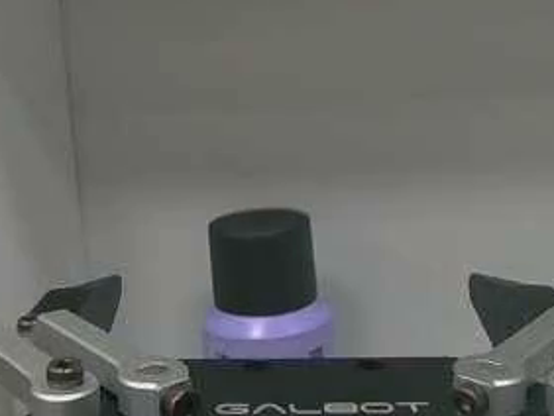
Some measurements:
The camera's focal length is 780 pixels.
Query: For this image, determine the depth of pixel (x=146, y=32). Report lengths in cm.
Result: Looks like 29.1 cm.
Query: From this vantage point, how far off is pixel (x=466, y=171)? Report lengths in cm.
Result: It's roughly 28.7 cm from the lens.
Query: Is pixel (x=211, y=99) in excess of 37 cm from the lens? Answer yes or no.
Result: no
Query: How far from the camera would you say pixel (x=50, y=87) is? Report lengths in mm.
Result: It's 280 mm away.
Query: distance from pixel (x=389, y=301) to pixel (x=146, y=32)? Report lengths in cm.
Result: Just about 13.8 cm.
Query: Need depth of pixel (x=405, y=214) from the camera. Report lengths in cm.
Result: 29.2 cm.
